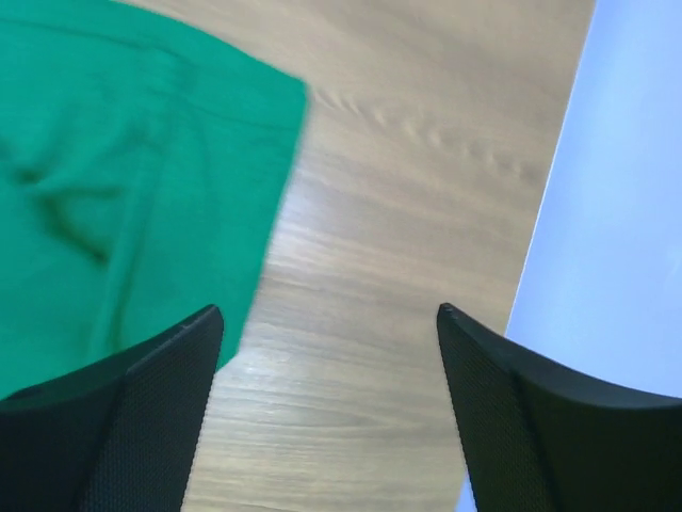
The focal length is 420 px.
How far into the scene is the surface at (539, 255), counting from the camera, in cm? A rough figure will do. Answer: approx. 34 centimeters
How far does the surface at (539, 255) sit from the surface at (176, 233), in cm? A rough figure will do. Answer: approx. 28 centimeters
Could you estimate how far the surface at (31, 293) is from the camera, in cm? A rough figure will do. Answer: approx. 22 centimeters
How far is the surface at (146, 85) from me, looking through this camera, in cm? A rough figure will do. Answer: approx. 23 centimeters
Distance of the surface at (176, 233) from the lens, in cm? A rough figure will do. Answer: approx. 24 centimeters
